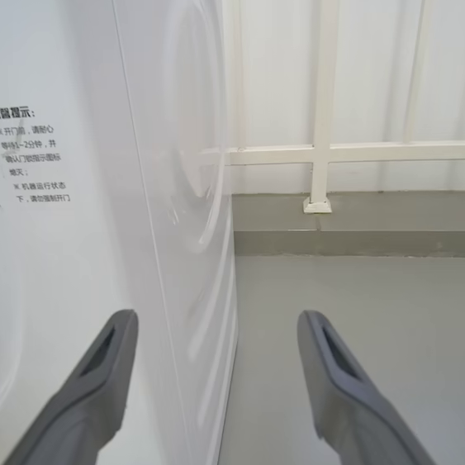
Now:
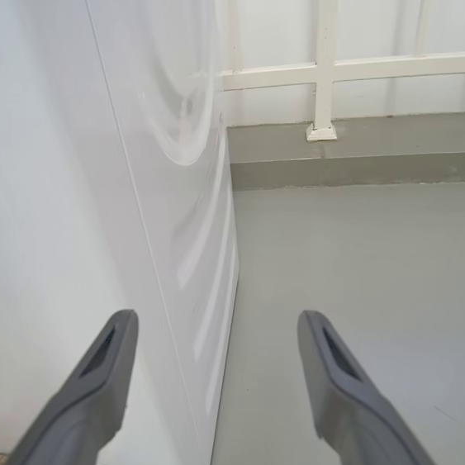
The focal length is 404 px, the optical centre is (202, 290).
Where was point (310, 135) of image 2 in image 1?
[307, 207]
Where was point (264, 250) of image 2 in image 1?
[263, 315]
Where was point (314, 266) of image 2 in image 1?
hidden
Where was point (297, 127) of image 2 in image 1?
[295, 198]
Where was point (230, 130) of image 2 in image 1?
[233, 198]
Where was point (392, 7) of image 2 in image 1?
[382, 100]
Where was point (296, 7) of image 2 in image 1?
[296, 96]
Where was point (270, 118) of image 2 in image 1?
[270, 190]
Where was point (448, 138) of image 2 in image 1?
[435, 216]
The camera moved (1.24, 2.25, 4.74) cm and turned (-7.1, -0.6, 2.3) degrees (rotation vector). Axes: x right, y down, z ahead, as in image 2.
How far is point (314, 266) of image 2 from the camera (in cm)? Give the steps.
In image 1: hidden, so can't triangulate
Estimated depth ≈ 77.8 cm
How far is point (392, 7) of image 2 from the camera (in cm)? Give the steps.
In image 1: (382, 100)
Lens distortion: too large to triangulate
Estimated depth ≈ 97.0 cm
